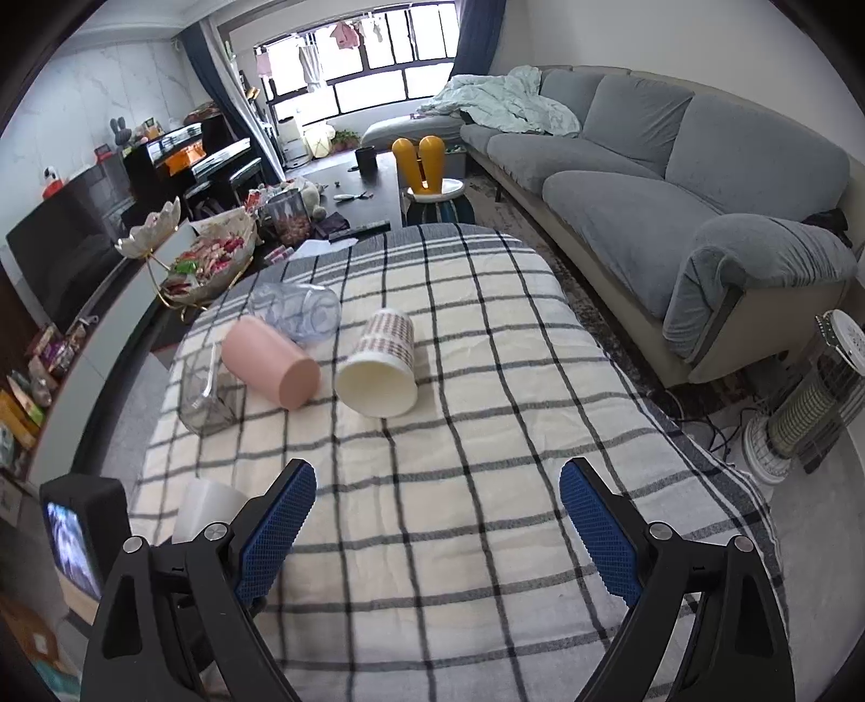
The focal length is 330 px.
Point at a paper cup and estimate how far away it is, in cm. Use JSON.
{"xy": [377, 383], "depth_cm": 27.9}
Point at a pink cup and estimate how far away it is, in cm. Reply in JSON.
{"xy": [268, 362], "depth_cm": 29.6}
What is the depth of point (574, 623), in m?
0.162
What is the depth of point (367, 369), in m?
0.269
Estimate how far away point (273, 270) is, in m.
0.529
